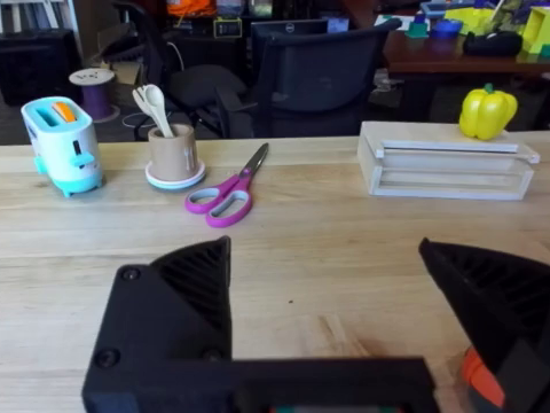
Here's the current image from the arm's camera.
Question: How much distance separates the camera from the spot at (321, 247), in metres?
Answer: 0.426 metres

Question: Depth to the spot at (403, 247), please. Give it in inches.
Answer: 16.9 inches

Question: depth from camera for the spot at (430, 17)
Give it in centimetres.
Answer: 161.9 centimetres

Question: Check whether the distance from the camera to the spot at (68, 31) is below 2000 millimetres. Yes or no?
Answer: no

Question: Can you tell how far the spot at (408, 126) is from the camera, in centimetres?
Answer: 56.1 centimetres

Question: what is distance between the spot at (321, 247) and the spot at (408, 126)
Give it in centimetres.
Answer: 23.4 centimetres

